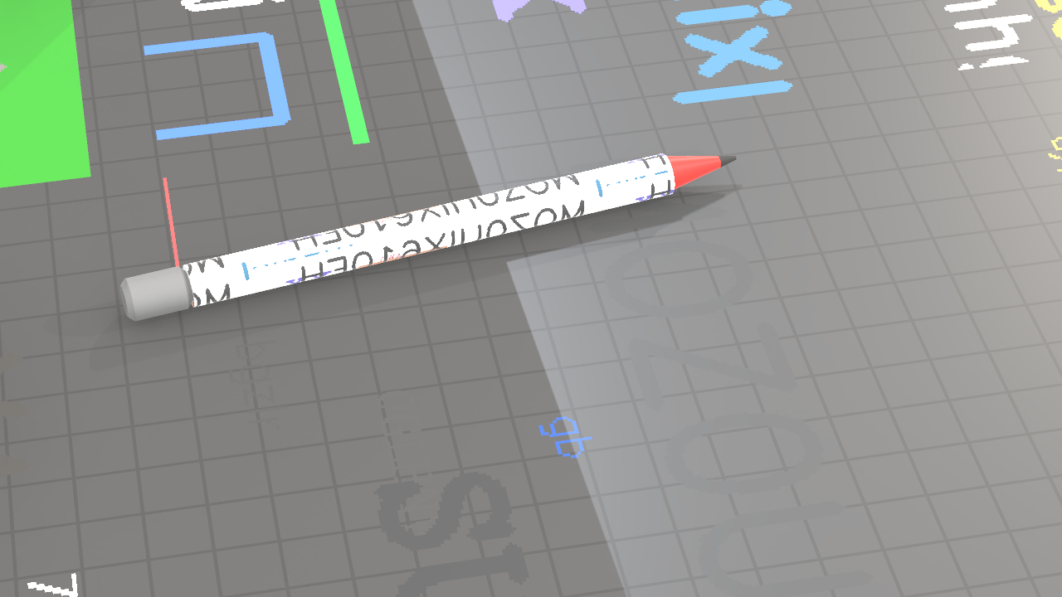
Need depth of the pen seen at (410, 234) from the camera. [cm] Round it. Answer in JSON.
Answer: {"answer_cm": 45}
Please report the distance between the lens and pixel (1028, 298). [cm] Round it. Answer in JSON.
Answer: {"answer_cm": 45}
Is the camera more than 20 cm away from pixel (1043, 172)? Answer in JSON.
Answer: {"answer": true}
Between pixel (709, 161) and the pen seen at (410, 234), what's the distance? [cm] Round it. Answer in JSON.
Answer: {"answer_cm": 6}
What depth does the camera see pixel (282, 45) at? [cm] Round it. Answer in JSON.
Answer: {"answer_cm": 50}
